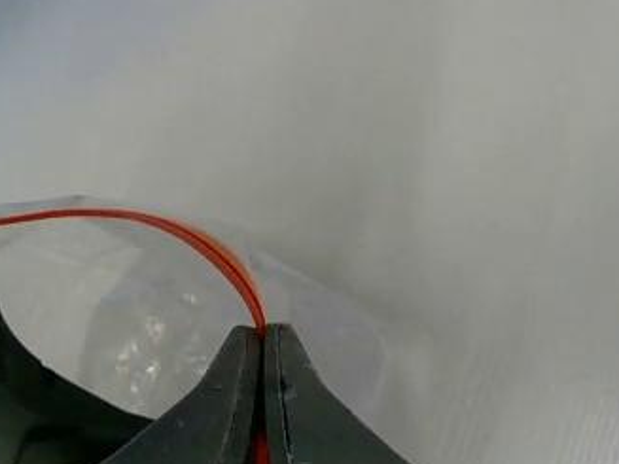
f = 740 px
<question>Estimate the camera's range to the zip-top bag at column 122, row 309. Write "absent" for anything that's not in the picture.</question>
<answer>37 cm</answer>
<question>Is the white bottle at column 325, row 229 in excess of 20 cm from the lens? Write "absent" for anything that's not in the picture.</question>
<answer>absent</answer>
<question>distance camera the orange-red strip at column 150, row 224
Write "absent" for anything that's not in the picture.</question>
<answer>37 cm</answer>
